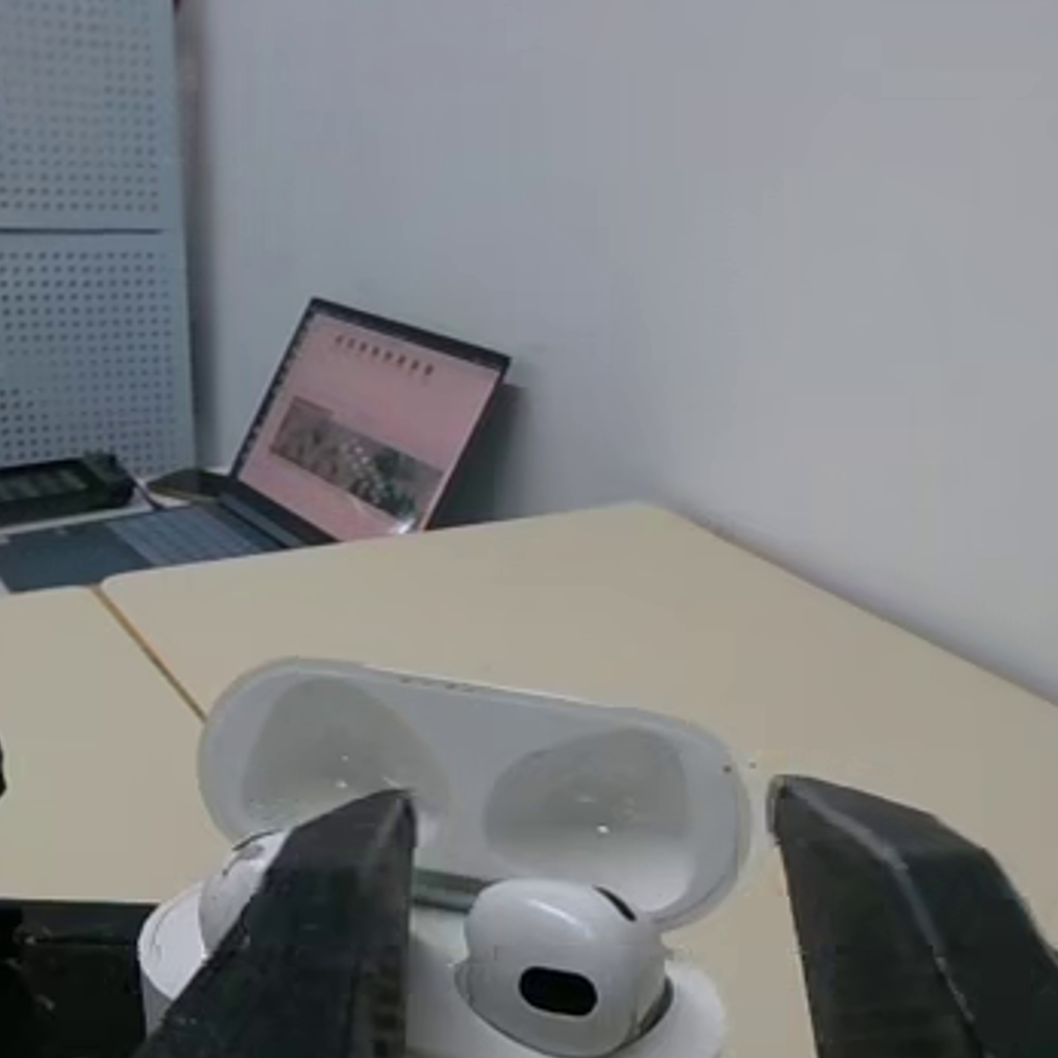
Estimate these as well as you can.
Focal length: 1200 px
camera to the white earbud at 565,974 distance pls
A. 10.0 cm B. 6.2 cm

A

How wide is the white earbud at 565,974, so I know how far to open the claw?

1.7 cm

